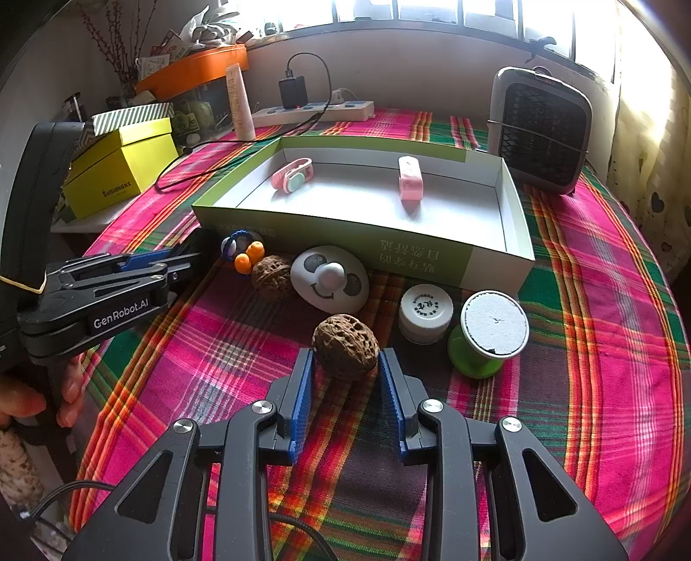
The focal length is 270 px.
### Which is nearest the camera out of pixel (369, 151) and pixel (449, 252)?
pixel (449, 252)

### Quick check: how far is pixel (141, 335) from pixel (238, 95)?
It comes to 15.2 inches.

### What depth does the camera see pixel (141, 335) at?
I'd say 5.9 inches.

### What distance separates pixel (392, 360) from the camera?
The depth is 4.2 inches.

